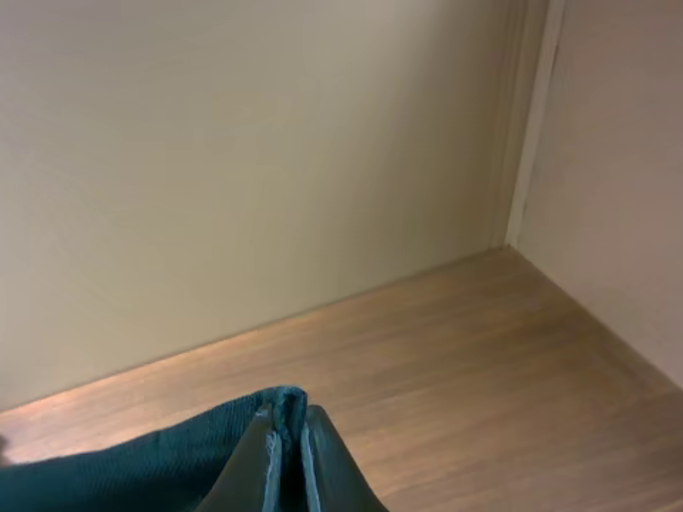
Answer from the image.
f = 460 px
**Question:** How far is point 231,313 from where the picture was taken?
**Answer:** About 85.3 centimetres

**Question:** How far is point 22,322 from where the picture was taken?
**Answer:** About 71.0 centimetres

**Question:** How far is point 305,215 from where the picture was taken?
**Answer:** About 78.3 centimetres

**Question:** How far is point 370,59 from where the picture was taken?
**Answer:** About 66.1 centimetres

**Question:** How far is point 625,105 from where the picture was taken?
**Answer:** About 64.4 centimetres

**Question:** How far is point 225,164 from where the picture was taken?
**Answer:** About 67.9 centimetres

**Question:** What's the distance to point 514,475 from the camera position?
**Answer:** About 61.9 centimetres

